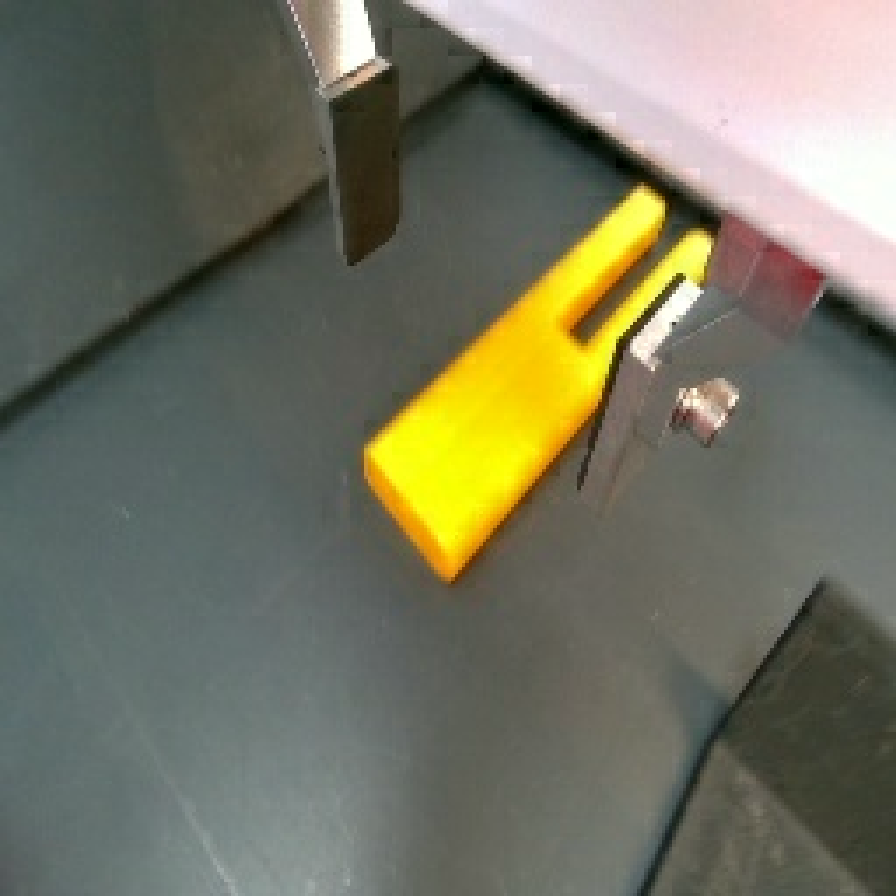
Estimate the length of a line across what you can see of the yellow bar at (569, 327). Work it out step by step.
True size ~ 15.0 cm
Edge pixels: (400, 525), (664, 217)
Size in pixels = sqrt((664 - 400)**2 + (525 - 217)**2) = 406 px
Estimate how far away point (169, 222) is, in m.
0.199
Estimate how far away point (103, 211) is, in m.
0.187
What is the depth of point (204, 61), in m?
0.201
